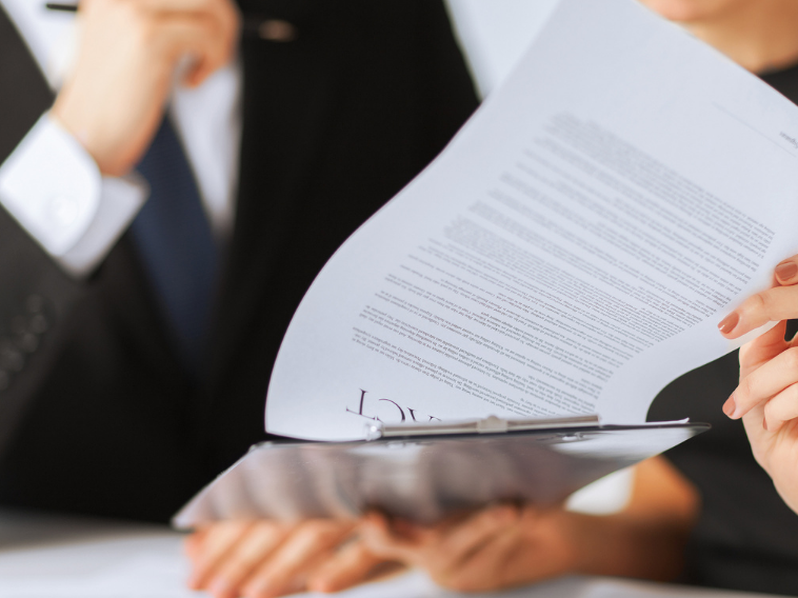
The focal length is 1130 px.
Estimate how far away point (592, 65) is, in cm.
47.3
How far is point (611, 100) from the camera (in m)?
0.475
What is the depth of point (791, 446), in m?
0.548
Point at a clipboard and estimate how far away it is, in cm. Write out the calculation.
Location: (427, 467)
Edge pixels: (172, 521), (706, 427)
Size in pixels = sqrt((706 - 172)^2 + (521 - 427)^2) = 542 px
True size ≈ 26.8 cm
Depth = focal length * true size / size in pixels = 1130 * 26.8 / 542 = 55.9 cm
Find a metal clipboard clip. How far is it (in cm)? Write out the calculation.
Location: (478, 426)
Edge pixels: (367, 432), (599, 420)
Size in pixels = sqrt((599 - 367)^2 + (432 - 420)^2) = 232 px
True size ≈ 10.2 cm
Depth = focal length * true size / size in pixels = 1130 * 10.2 / 232 = 49.7 cm
